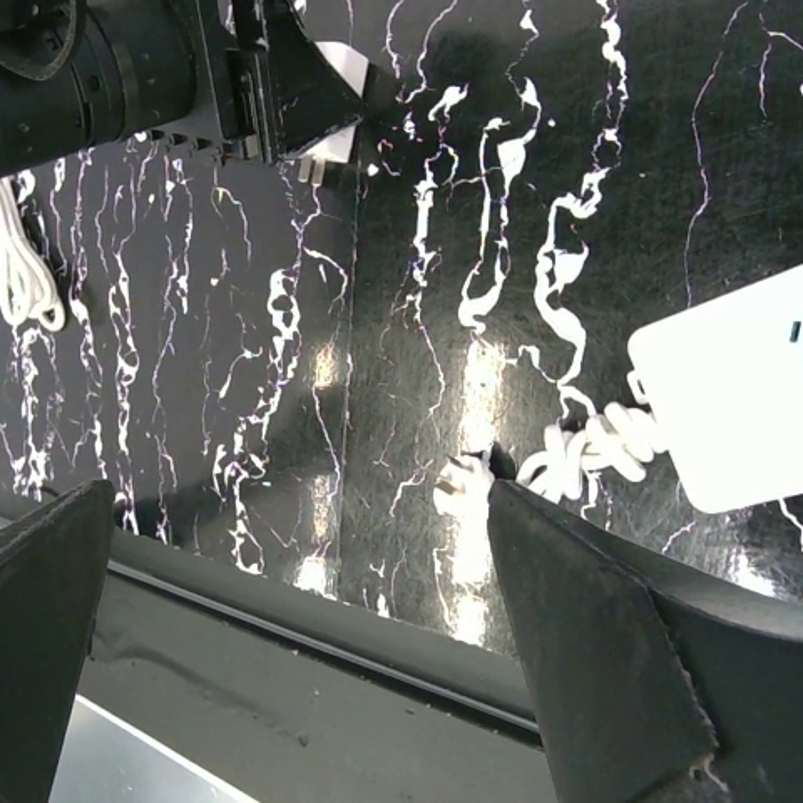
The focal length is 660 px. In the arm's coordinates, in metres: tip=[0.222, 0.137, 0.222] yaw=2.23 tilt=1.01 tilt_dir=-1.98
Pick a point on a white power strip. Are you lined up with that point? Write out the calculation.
White power strip: at (731, 375)
Where the gripper would land if it went straight down: (556, 438)
Offset right in the image ≈ 0.068 m
Offset up in the image ≈ 0.027 m
Image right, in the arm's axes = (cos(yaw), sin(yaw)) = (cos(2.23), sin(2.23)) = (-0.612, 0.790)
Image up, in the arm's axes = (-sin(yaw), cos(yaw)) = (-0.790, -0.612)
Move = offset right * image right + offset up * image up = 0.068 * (-0.612, 0.790) + 0.027 * (-0.790, -0.612) = (-0.063, 0.037) m
Goal = tip + move = (0.222, 0.137) + (-0.063, 0.037) = (0.159, 0.174) m
Length of the move = sqrt((-0.063)^2 + 0.037^2) = 0.073 m
Lined up (within 0.02 m)? 0.073 >= 0.02, so no
